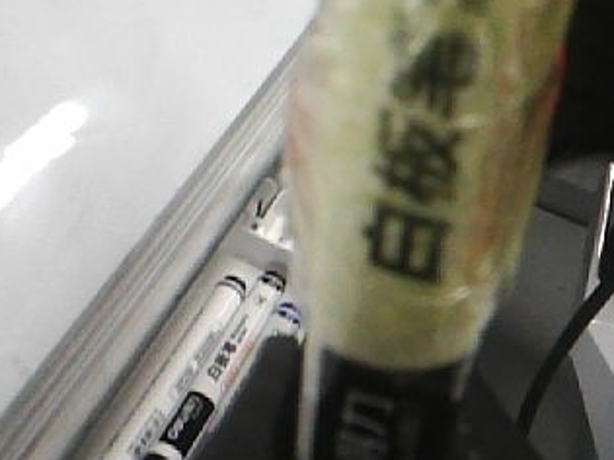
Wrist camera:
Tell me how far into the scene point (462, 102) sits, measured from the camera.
~0.073 m
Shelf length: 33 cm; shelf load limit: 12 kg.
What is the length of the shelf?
33 cm.
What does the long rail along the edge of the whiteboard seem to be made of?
It seems to be made of metal, probably aluminium.
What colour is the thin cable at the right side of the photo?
Black.
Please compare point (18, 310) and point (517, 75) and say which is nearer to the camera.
Point (517, 75)
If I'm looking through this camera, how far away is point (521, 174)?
~0.078 m
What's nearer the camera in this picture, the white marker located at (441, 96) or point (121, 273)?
The white marker located at (441, 96)
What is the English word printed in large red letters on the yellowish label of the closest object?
The large print is black Chinese characters, not a red English word.
